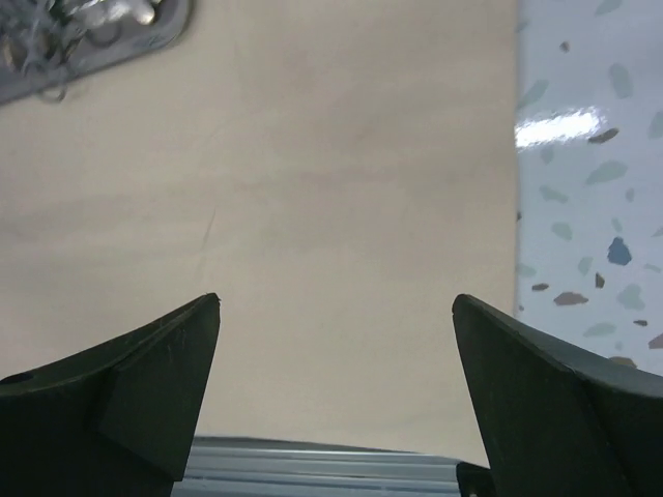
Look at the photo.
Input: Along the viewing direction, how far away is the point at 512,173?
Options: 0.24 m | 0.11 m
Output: 0.24 m
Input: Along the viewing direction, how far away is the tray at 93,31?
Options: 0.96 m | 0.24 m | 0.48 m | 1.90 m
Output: 0.24 m
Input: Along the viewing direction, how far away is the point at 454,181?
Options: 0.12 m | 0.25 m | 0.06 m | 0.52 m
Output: 0.25 m
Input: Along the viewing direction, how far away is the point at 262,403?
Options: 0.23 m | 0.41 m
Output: 0.41 m
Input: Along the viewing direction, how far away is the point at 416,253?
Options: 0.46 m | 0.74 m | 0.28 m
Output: 0.28 m
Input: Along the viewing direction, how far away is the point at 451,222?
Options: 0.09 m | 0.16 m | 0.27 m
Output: 0.27 m
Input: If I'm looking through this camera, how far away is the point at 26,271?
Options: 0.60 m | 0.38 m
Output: 0.38 m
